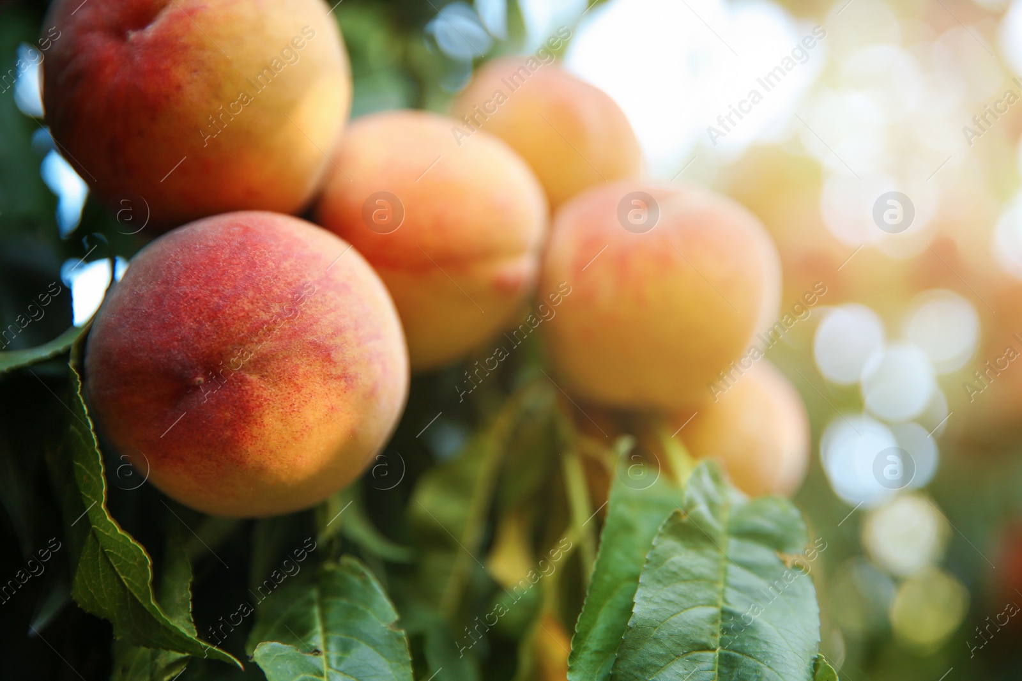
Find the depth of pixel (326, 396). [inches] Roughly is fine. Leave out the unit. Answer: 8
Between the red blushed peach located at (248, 365) and the serrated green leaf located at (110, 545), how far is it? [inches] Roughly is fine. Leave out the unit. Answer: 2
Estimate depth: pixel (423, 199). [inches] Roughly is fine. Leave out the unit. Answer: 10
what depth is the serrated green leaf located at (110, 545) at
[inches] Roughly is fine. Leave out the unit. Answer: 7
Need to know if pixel (647, 283) is further from the camera than the red blushed peach located at (248, 365). Return a boolean. Answer: True
